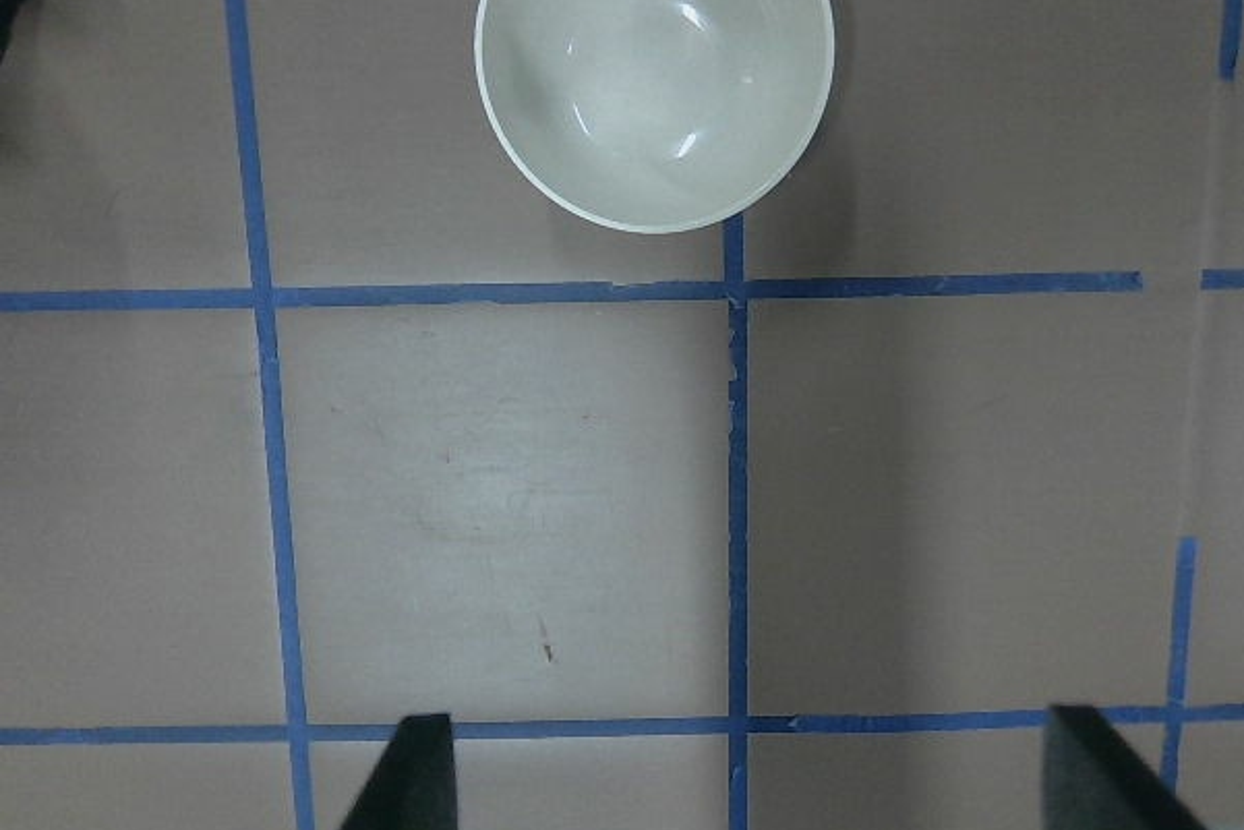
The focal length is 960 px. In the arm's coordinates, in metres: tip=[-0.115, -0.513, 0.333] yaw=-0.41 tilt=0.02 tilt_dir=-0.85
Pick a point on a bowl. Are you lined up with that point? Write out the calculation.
Bowl: at (655, 27)
Going straight down, the gripper lands at: (683, 415)
Gap right in the image ~ -0.011 m
Gap up in the image ~ 0.191 m
Image right, in the arm's axes = (cos(yaw), sin(yaw)) = (cos(-0.41), sin(-0.41)) = (0.917, -0.399)
Image up, in the arm's axes = (-sin(yaw), cos(yaw)) = (0.399, 0.917)
Move = gap right * image right + gap up * image up = -0.011 * (0.917, -0.399) + 0.191 * (0.399, 0.917) = (0.066, 0.180) m
New position = tip + move = (-0.115, -0.513) + (0.066, 0.180) = (-0.049, -0.333) m
Distance to move = sqrt(0.066**2 + 0.180**2) = 0.192 m
Lined up (within 0.02 m)? 0.192 >= 0.02, so no
